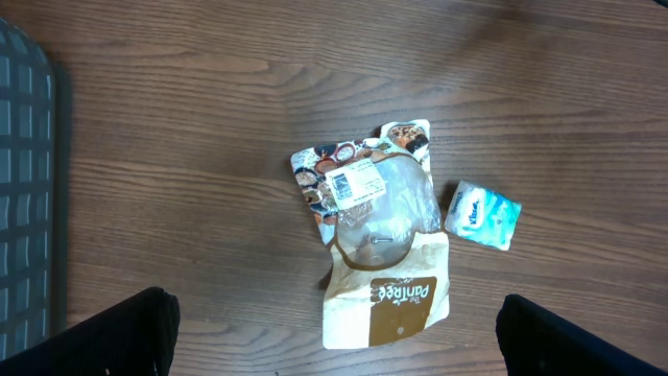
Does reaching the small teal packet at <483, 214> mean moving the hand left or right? Looks like right.
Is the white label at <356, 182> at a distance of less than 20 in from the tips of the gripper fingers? Yes.
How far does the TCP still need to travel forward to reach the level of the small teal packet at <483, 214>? I'd say 0.218 m.
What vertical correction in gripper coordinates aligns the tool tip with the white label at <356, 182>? Move the gripper 0.062 m down.
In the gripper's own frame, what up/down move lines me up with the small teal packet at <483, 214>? It's 0.097 m down.
